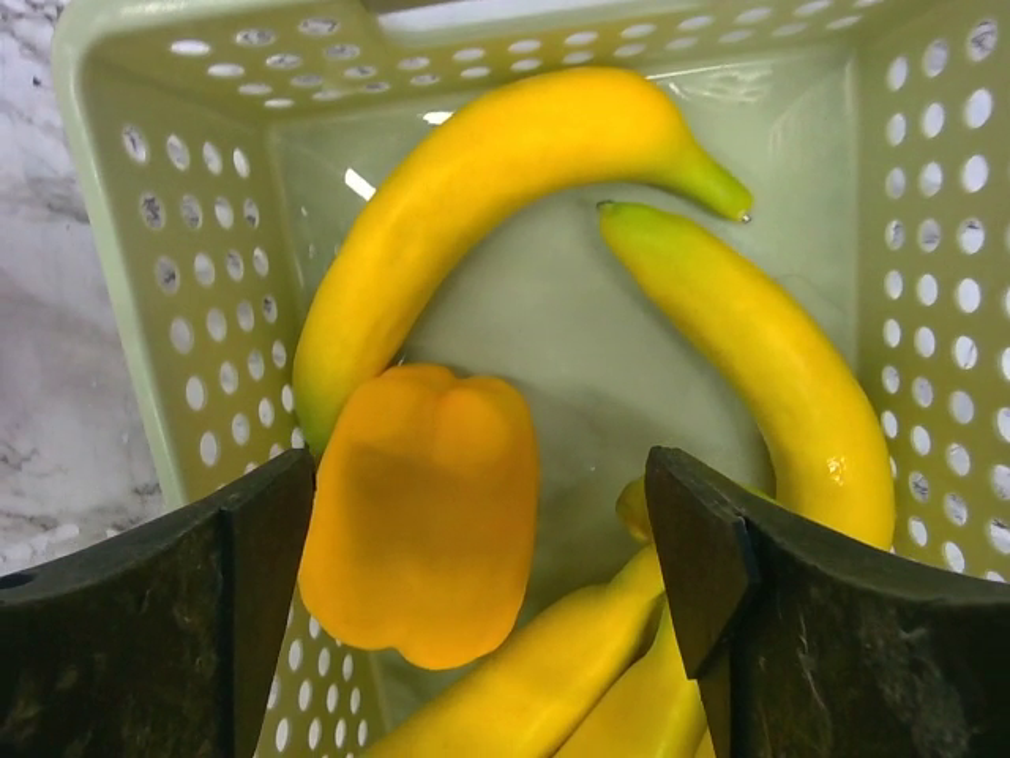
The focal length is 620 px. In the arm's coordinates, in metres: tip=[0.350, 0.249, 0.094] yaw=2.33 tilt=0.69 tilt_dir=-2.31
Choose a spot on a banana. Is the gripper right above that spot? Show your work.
Banana: at (548, 133)
Where the gripper would land: (487, 431)
Gap right in the image ≈ 0.017 m
Gap up in the image ≈ 0.080 m
Image right, in the arm's axes = (cos(yaw), sin(yaw)) = (cos(2.33), sin(2.33)) = (-0.688, 0.725)
Image up, in the arm's axes = (-sin(yaw), cos(yaw)) = (-0.725, -0.688)
Move = gap right · image right + gap up · image up = 0.017 · (-0.688, 0.725) + 0.080 · (-0.725, -0.688) = (-0.070, -0.043) m
New position = tip + move = (0.350, 0.249) + (-0.070, -0.043) = (0.280, 0.206) m
Distance to move = √((-0.070)² + (-0.043)²) = 0.082 m
Lined up (within 0.02 m)? 0.082 ≥ 0.02, so no
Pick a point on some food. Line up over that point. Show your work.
Food: at (422, 528)
Where the gripper would land: (487, 431)
Gap right in the image ≈ -0.017 m
Gap up in the image ≈ -0.025 m
Image right, in the arm's axes = (cos(yaw), sin(yaw)) = (cos(2.33), sin(2.33)) = (-0.688, 0.725)
Image up, in the arm's axes = (-sin(yaw), cos(yaw)) = (-0.725, -0.688)
Move = gap right · image right + gap up · image up = -0.017 · (-0.688, 0.725) + (-0.025) · (-0.725, -0.688) = (0.030, 0.005) m
New position = tip + move = (0.350, 0.249) + (0.030, 0.005) = (0.380, 0.254) m
Distance to move = √(0.030² + 0.005²) = 0.030 m
Lined up to begin with (within 0.02 m)? 0.030 ≥ 0.02, so no
